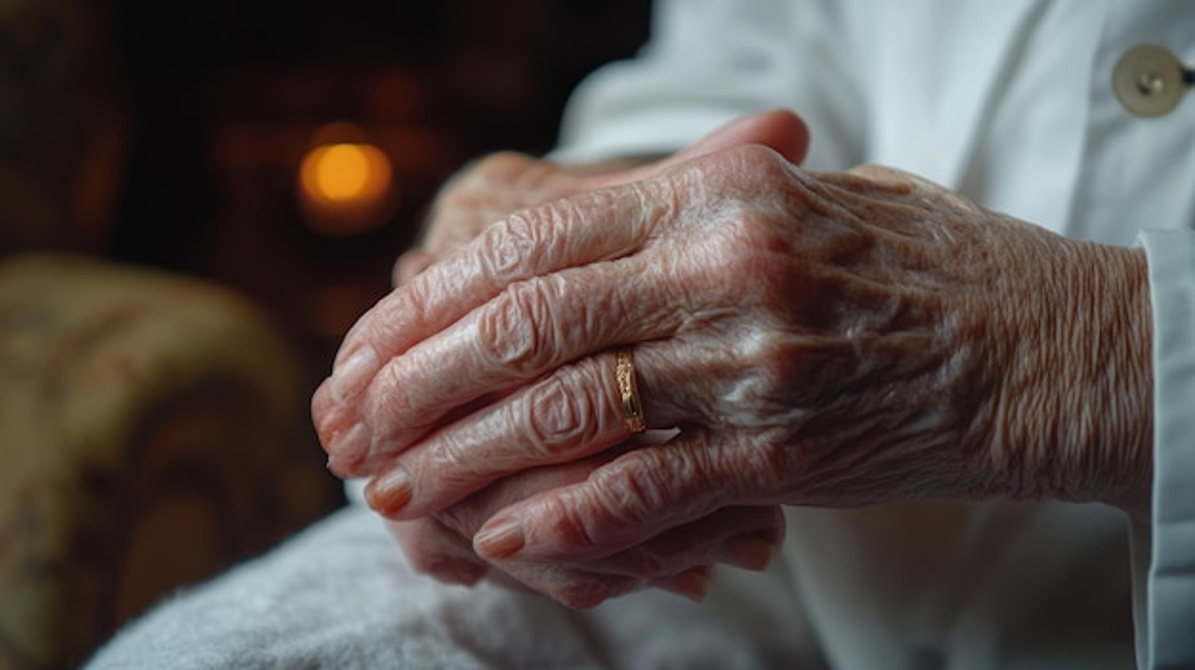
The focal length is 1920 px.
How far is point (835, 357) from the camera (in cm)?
42.5
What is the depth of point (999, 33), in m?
0.522
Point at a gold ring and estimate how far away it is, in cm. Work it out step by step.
Location: (628, 390)
Opposite edges: (623, 350), (634, 434)
Apparent size = √((634 - 623)² + (434 - 350)²) = 85 px
Physical size ≈ 1.9 cm
Depth = focal length × physical size / apparent size = 1920 × 1.9 / 85 = 42.9 cm
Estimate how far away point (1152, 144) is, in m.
0.501
